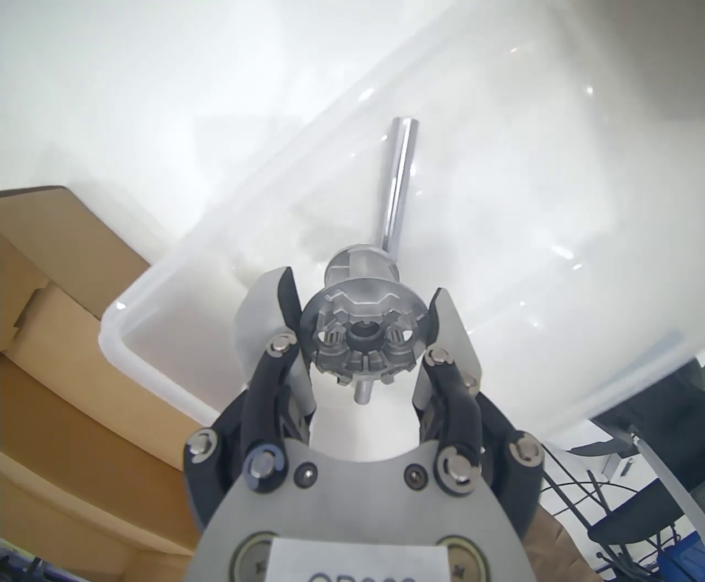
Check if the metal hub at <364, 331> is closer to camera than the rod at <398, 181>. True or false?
True
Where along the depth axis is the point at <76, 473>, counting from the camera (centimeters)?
22.5 centimeters
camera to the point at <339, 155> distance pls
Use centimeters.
16.0 centimeters
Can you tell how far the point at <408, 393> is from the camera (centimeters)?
25.9 centimeters
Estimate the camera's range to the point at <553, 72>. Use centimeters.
14.3 centimeters
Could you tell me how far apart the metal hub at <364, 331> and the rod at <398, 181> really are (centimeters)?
10.0 centimeters
